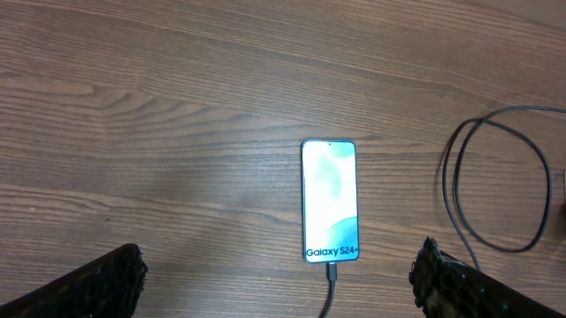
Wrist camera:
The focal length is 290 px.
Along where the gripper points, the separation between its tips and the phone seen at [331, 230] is 22.1 cm.
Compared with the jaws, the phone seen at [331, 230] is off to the right.
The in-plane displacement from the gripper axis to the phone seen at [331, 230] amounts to 6.1 cm right and 17.3 cm down.
